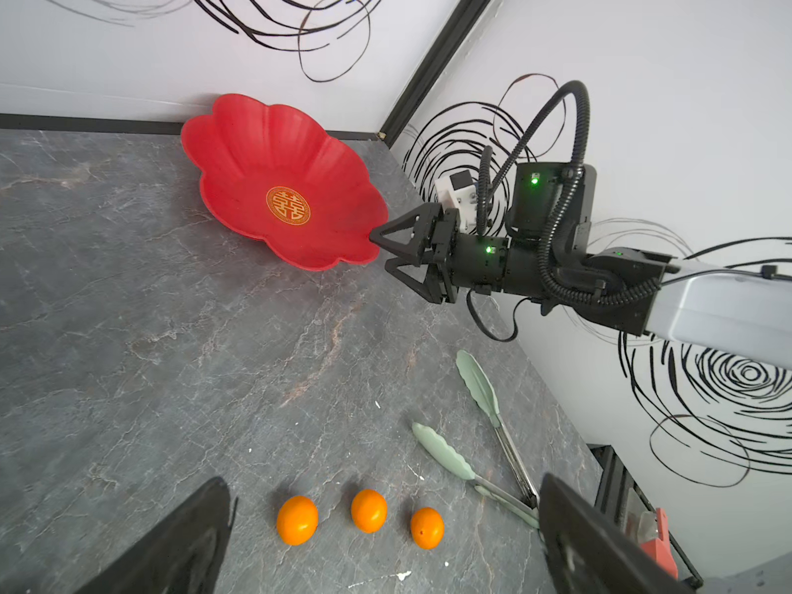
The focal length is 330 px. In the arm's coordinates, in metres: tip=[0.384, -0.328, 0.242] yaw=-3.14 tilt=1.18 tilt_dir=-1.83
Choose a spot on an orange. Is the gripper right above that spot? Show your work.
Orange: at (371, 508)
Where the gripper would land: (218, 539)
Offset right in the picture: about 0.118 m
Offset up in the picture: about 0.023 m
Picture right, in the arm's axes = (cos(yaw), sin(yaw)) = (cos(-3.14), sin(-3.14)) = (-1.000, -0.002)
Picture up, in the arm's axes = (-sin(yaw), cos(yaw)) = (0.002, -1.000)
Move = offset right * picture right + offset up * picture up = 0.118 * (-1.000, -0.002) + 0.023 * (0.002, -1.000) = (-0.118, -0.023) m
Goal = tip + move = (0.384, -0.328) + (-0.118, -0.023) = (0.266, -0.351) m
Length of the move = sqrt((-0.118)^2 + (-0.023)^2) = 0.120 m
Lined up (within 0.02 m)? 0.120 >= 0.02, so no
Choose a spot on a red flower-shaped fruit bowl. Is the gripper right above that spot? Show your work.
Red flower-shaped fruit bowl: at (288, 190)
Where the gripper would land: (218, 539)
Offset right in the picture: about -0.015 m (measured in the arm's xy plane; from this camera angle, the point appears right of the landing spot)
Offset up in the picture: about 0.374 m
Picture right, in the arm's axes = (cos(yaw), sin(yaw)) = (cos(-3.14), sin(-3.14)) = (-1.000, -0.002)
Picture up, in the arm's axes = (-sin(yaw), cos(yaw)) = (0.002, -1.000)
Move = offset right * picture right + offset up * picture up = -0.015 * (-1.000, -0.002) + 0.374 * (0.002, -1.000) = (0.016, -0.374) m
Goal = tip + move = (0.384, -0.328) + (0.016, -0.374) = (0.400, -0.702) m
Length of the move = sqrt(0.016^2 + (-0.374)^2) = 0.374 m
Lined up (within 0.02 m)? 0.374 >= 0.02, so no
